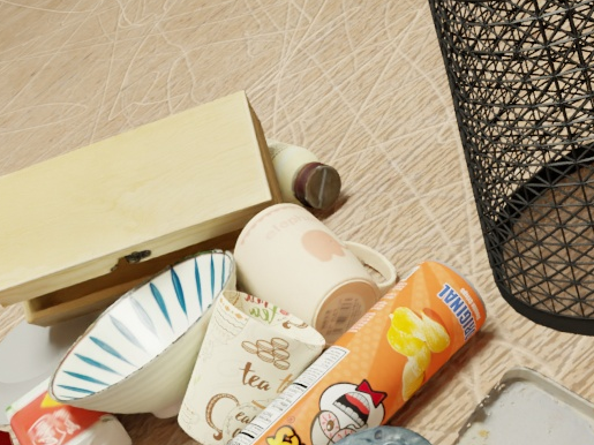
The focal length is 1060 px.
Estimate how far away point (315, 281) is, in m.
0.776
